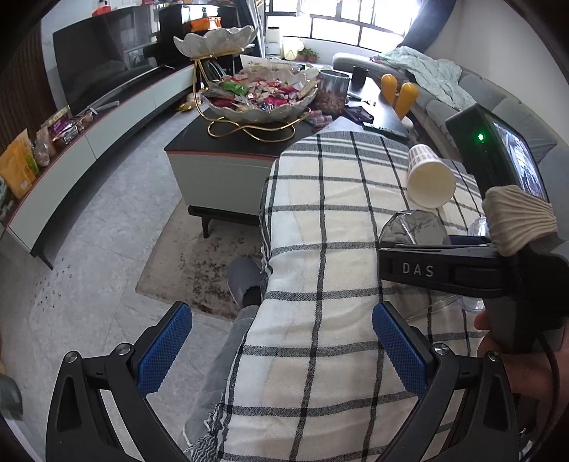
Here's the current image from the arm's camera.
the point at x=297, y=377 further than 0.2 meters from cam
No.
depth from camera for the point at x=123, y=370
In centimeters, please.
Around 5.0 centimeters.
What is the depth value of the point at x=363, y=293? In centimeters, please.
Around 18.9 centimeters.
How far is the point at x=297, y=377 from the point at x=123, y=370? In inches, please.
Around 5.2 inches.
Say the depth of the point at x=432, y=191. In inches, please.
Around 9.4 inches.
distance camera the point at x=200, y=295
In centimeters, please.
Around 66.4 centimeters.
